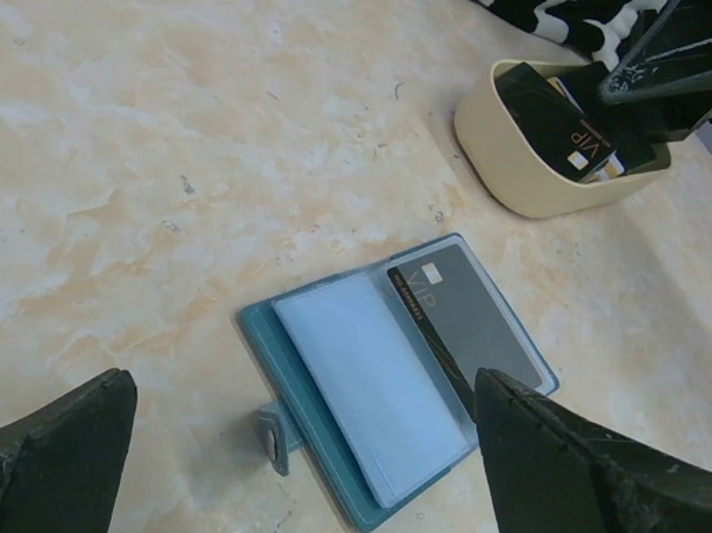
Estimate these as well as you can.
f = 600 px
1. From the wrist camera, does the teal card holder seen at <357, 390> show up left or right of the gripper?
right
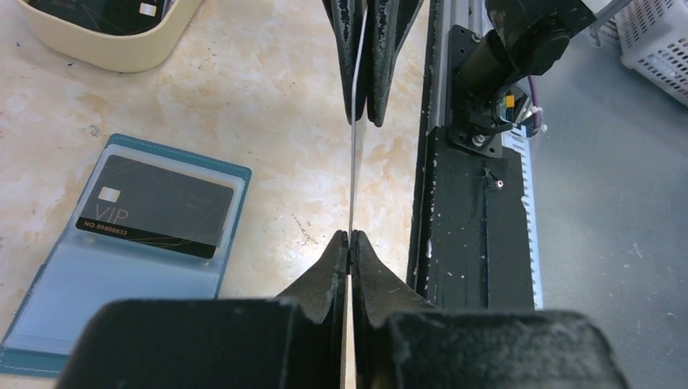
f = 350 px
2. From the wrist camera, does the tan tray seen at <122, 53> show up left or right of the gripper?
left
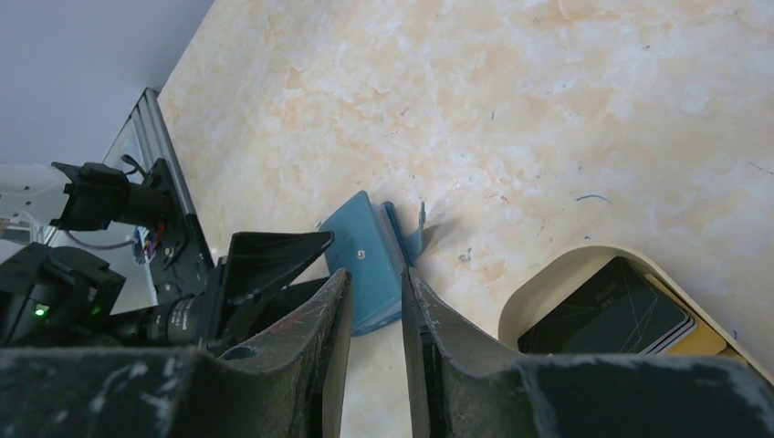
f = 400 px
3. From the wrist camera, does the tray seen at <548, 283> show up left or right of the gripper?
right
